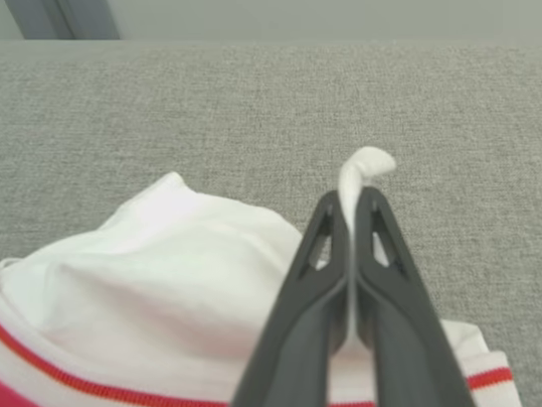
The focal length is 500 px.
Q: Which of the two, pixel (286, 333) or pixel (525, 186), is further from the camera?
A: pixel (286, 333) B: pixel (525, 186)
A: B
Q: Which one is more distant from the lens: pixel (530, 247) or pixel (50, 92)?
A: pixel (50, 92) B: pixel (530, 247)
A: A
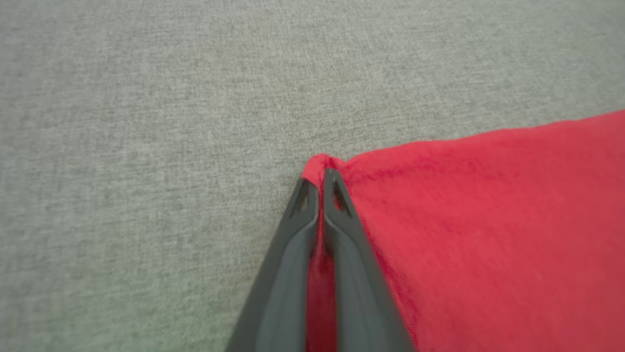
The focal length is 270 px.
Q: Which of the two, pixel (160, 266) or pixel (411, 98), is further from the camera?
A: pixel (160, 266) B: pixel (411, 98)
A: B
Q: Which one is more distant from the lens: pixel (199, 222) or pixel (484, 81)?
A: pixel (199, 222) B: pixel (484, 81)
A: B
